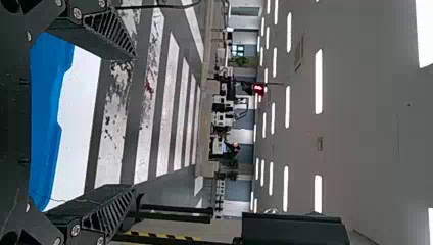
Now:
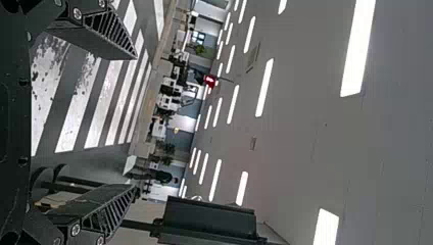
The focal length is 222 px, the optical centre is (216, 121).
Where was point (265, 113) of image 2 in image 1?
[325, 108]
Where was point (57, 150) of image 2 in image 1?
[135, 182]
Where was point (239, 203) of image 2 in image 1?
[318, 211]
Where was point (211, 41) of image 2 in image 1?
[251, 50]
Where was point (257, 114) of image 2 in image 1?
[318, 111]
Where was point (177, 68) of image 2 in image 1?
[224, 85]
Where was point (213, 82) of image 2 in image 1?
[262, 89]
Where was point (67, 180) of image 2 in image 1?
[148, 207]
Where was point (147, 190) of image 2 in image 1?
[219, 208]
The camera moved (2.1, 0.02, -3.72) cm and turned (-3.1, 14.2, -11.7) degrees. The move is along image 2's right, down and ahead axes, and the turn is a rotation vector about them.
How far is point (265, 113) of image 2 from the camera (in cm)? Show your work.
Same point in image 1: (325, 108)
Lens distortion: small
Corrected for the turn = (325, 108) rotated by (3.1, -14.2, 11.7) degrees = (265, 113)
Disparity in x = 265 - 265 = 0 px, too small to triangulate
Depth by eye ≈ 430.2 cm
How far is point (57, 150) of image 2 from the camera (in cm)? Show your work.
Same point in image 1: (135, 182)
Lens distortion: small
Corrected for the turn = (135, 182) rotated by (3.1, -14.2, 11.7) degrees = (55, 151)
Disparity in x = 55 - 57 = -2 px, too small to triangulate
Depth by eye ≈ 222.4 cm
